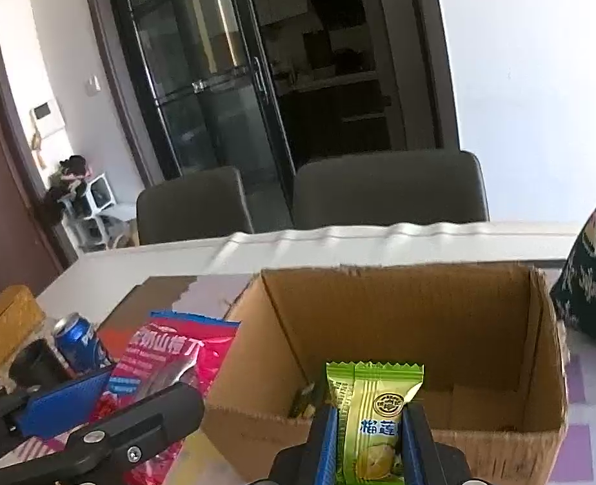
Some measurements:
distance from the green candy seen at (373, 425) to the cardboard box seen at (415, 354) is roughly 0.248 meters
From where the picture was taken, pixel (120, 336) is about 0.637 meters away.
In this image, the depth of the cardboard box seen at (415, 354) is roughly 0.332 meters.
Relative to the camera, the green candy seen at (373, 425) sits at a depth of 0.103 meters.
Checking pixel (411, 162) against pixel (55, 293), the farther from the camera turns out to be pixel (55, 293).
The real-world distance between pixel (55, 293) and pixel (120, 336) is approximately 0.488 meters.
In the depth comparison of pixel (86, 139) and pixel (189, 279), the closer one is pixel (189, 279).
